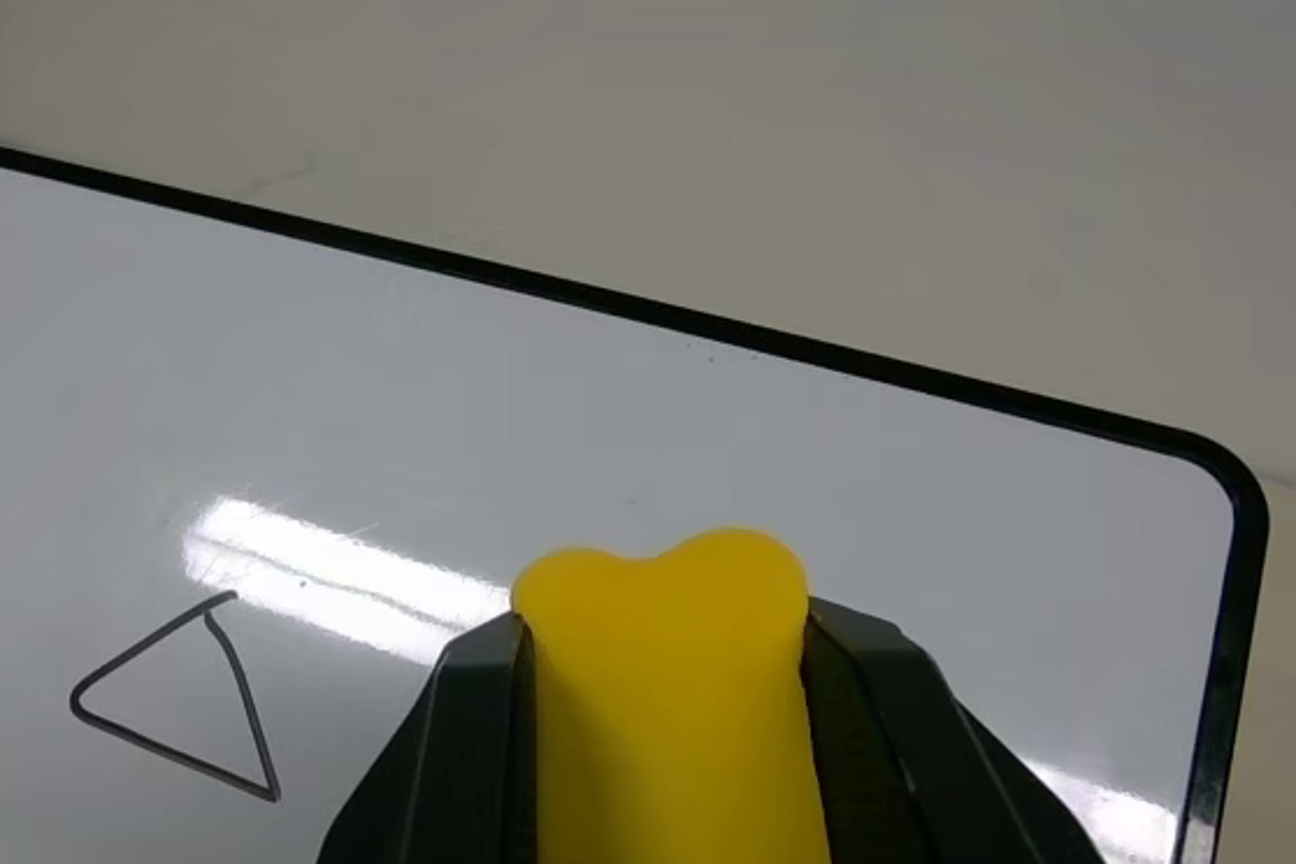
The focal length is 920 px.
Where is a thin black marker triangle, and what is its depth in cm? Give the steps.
Position in the image: (84, 714)
Opposite edges: (100, 731), (251, 696)
Size in pixels = √((251 − 100)² + (731 − 696)²) = 155 px
Actual size ≈ 2.7 cm
Distance from the camera = focal length × actual size / size in pixels = 920 × 2.7 / 155 = 16.0 cm
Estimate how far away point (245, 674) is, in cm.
15.7
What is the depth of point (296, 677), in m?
0.156
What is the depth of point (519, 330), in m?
0.168
